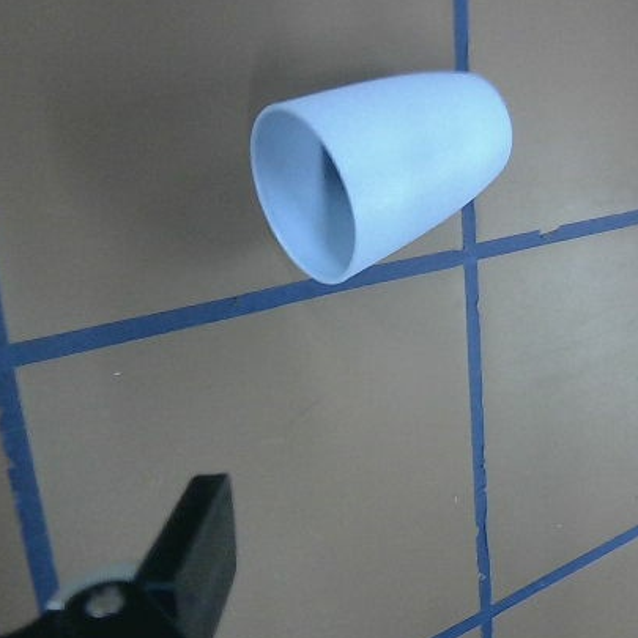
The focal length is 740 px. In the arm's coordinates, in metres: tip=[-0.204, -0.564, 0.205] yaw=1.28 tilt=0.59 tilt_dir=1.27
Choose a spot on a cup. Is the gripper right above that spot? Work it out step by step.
Cup: pixel (364, 164)
Going straight down, the gripper lands at: (173, 311)
Error right in the image ≈ 0.059 m
Error up in the image ≈ 0.065 m
Image right, in the arm's axes = (cos(yaw), sin(yaw)) = (cos(1.28), sin(1.28)) = (0.287, 0.958)
Image up, in the arm's axes = (-sin(yaw), cos(yaw)) = (-0.958, 0.287)
Move = error right × image right + error up × image up = 0.059 × (0.287, 0.958) + 0.065 × (-0.958, 0.287) = (-0.045, 0.075) m
Goal = tip + move = (-0.204, -0.564) + (-0.045, 0.075) = (-0.249, -0.489) m
Distance to move = √((-0.045)² + 0.075²) = 0.087 m
Lined up (within 0.02 m)? 0.087 ≥ 0.02, so no
